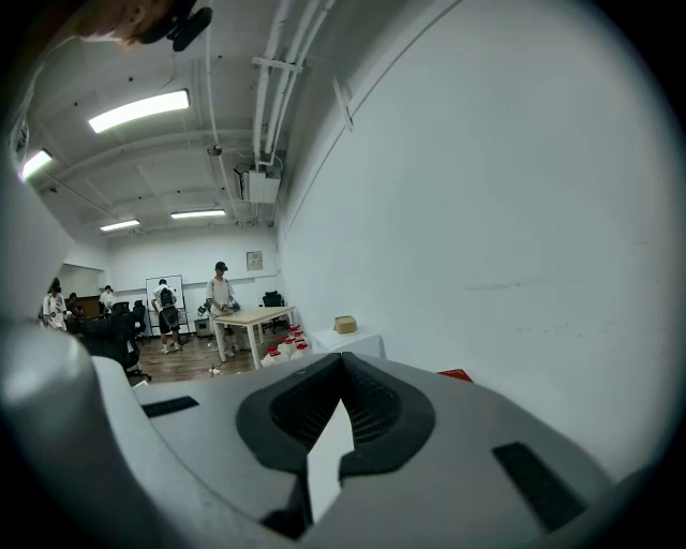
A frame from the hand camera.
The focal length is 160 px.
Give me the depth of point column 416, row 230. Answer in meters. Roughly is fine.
0.6m

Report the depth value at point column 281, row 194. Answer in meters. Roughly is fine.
3.4m

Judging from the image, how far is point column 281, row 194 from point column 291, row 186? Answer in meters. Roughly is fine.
1.0m

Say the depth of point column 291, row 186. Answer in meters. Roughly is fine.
2.6m

